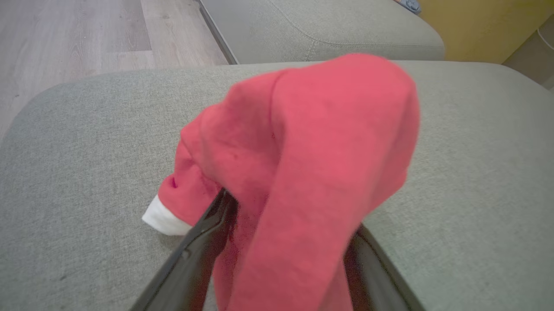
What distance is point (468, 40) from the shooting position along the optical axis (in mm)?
648

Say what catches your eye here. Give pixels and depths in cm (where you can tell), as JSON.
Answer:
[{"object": "red garment", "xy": [303, 129]}, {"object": "seat", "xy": [87, 151], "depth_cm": 16.9}]

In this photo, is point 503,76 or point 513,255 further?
point 503,76

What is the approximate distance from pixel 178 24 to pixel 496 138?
1.26m

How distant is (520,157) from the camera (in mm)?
270

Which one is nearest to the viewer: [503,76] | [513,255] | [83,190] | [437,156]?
[83,190]

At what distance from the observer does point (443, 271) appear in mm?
150

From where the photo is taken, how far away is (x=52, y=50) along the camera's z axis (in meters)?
0.77

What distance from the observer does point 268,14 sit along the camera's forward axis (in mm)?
531

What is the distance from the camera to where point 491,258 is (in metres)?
0.16

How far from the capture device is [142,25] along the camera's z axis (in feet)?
3.23

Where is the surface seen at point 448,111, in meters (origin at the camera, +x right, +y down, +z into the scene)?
(0.245, -0.063, 0.303)

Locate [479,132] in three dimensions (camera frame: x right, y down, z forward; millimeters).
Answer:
(276, -32, 285)

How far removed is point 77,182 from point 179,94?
0.399ft

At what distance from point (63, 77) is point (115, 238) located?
89.2 centimetres

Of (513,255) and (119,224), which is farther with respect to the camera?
(513,255)

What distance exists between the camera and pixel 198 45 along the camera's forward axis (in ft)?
3.18

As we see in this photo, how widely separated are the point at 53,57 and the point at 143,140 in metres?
0.97
